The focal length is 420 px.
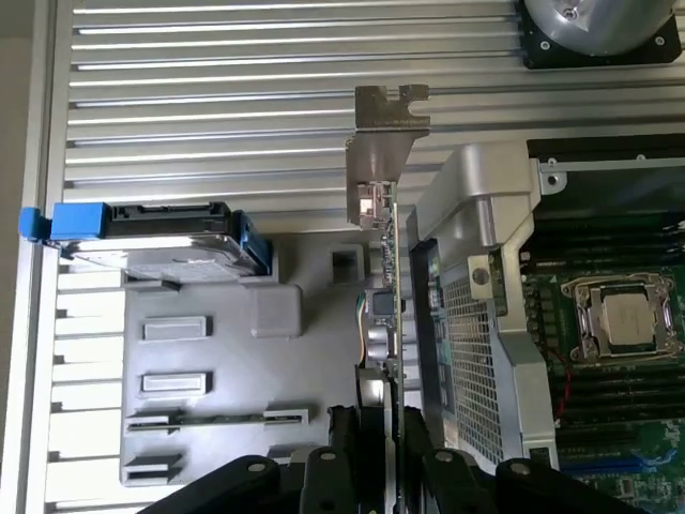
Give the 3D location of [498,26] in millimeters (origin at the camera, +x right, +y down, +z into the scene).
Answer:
(164, -247, 437)

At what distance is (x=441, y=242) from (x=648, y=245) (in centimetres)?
20.3

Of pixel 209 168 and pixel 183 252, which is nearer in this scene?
pixel 183 252

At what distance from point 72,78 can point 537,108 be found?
46.7cm

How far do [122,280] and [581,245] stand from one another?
1.284 feet

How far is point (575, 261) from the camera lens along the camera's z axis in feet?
1.217

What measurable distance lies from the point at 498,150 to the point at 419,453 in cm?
17.6

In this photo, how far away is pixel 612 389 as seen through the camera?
35.2cm

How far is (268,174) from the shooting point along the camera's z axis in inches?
15.86

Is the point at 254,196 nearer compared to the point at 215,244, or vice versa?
the point at 215,244

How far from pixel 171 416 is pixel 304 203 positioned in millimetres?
216

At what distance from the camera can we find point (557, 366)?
357 mm

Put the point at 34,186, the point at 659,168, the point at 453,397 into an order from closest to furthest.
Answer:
1. the point at 659,168
2. the point at 453,397
3. the point at 34,186

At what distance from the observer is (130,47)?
1.394 feet

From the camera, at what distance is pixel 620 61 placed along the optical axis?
42.5 centimetres

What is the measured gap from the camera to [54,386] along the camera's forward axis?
0.367 meters

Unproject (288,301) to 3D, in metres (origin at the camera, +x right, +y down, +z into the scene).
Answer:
(-0.030, 0.022, 0.234)

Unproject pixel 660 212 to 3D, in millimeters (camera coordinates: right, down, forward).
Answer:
(285, -44, 372)

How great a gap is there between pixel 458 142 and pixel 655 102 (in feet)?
0.691

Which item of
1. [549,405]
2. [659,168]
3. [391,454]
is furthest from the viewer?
[659,168]

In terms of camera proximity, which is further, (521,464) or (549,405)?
(549,405)

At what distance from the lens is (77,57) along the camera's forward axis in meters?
0.421

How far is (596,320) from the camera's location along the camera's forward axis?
358 mm
